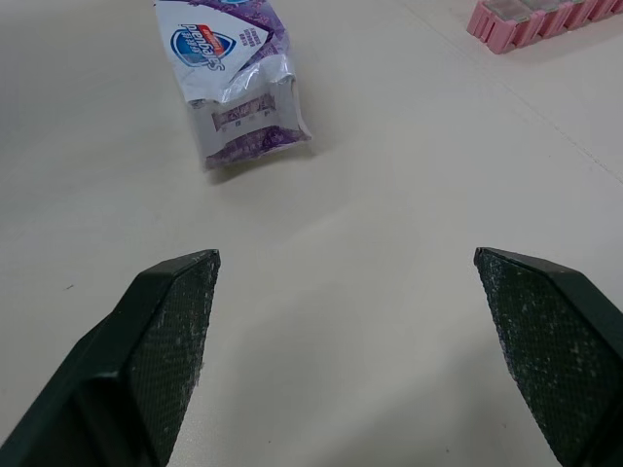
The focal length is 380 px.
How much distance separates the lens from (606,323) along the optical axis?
2.44 inches

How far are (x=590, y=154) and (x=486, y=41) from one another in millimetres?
111

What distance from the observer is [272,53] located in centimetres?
17.6

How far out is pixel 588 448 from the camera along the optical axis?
6.2 cm

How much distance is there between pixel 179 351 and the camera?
0.074 metres

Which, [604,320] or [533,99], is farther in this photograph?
[533,99]

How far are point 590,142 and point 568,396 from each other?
0.675 feet

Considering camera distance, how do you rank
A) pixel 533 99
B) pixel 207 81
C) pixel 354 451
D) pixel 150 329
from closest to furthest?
pixel 150 329 → pixel 354 451 → pixel 207 81 → pixel 533 99

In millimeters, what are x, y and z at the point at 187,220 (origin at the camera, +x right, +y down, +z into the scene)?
(-57, -7, 170)

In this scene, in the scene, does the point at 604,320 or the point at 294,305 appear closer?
the point at 604,320

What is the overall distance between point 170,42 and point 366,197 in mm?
118

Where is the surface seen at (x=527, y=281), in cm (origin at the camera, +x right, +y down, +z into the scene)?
(4.5, 1.0, 7.9)

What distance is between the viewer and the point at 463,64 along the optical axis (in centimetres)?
25.6

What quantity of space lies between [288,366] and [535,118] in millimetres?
209

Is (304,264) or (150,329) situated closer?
(150,329)

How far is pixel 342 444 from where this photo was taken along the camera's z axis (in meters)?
0.122

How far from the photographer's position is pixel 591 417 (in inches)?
2.43

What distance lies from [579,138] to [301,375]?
210mm

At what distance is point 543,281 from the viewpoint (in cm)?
7.4

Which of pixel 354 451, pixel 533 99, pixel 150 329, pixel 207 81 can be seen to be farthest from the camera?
pixel 533 99

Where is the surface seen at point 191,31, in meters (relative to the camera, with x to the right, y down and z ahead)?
(-0.059, -0.098, 0.181)

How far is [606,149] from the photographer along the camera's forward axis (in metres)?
0.214

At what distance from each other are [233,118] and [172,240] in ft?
0.202
